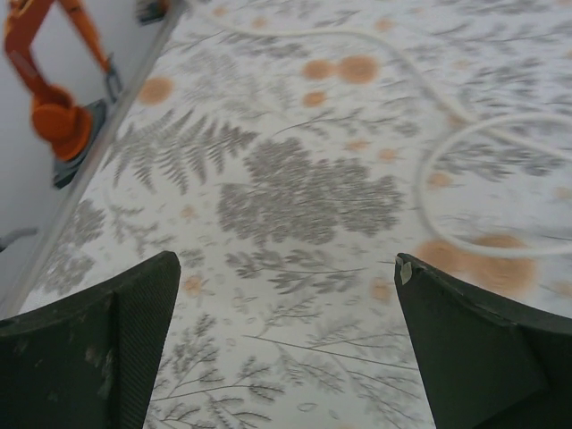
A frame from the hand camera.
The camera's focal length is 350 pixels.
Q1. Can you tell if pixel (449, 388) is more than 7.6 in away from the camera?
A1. No

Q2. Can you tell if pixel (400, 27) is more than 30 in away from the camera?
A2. No

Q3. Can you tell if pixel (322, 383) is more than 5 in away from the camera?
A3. Yes

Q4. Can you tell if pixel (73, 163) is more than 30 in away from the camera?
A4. No

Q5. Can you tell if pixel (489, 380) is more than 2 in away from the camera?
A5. Yes

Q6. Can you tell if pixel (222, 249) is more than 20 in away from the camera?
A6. No

